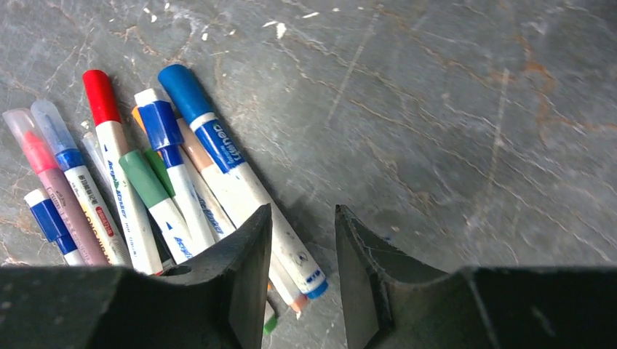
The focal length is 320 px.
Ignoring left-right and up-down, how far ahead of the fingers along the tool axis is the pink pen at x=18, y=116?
5.6 cm
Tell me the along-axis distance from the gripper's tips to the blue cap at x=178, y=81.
5.8 cm
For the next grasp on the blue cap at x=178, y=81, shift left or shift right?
left
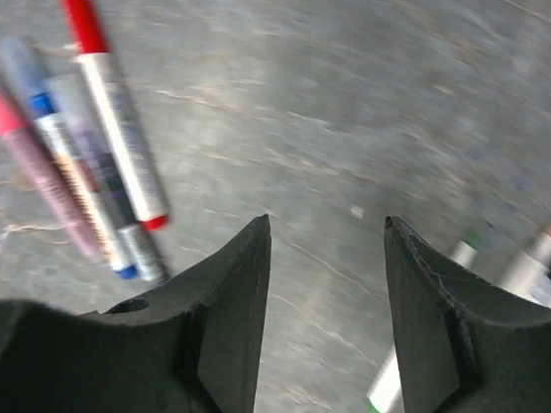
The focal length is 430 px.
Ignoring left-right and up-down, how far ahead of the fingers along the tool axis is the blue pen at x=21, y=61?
10.2 cm
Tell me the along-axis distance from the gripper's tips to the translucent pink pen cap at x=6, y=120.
7.6 cm
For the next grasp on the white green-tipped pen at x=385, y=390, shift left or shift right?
right
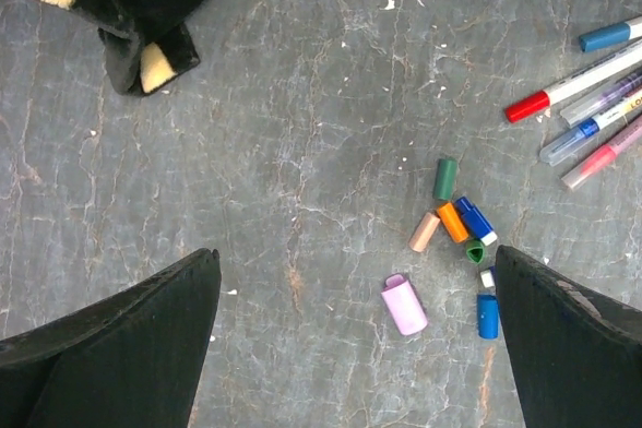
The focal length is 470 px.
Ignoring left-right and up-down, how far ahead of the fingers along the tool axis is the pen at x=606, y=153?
15.4 cm
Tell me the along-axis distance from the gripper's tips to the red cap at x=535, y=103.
18.6 cm
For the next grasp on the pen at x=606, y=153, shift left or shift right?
right
